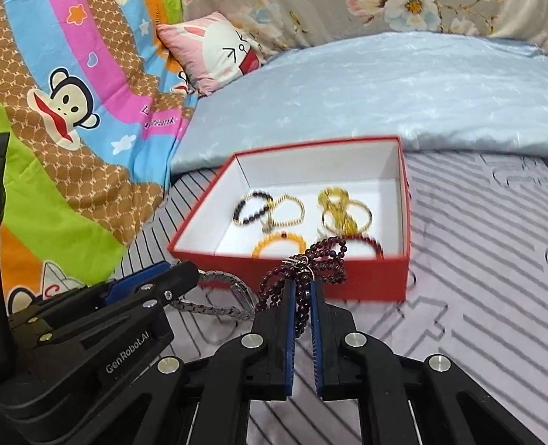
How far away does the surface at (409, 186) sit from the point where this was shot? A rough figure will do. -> 0.30 m
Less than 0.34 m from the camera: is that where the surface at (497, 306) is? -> Yes
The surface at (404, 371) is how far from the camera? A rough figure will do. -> 0.06 m
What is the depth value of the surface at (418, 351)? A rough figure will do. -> 0.17 m
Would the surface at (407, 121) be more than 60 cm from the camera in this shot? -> No
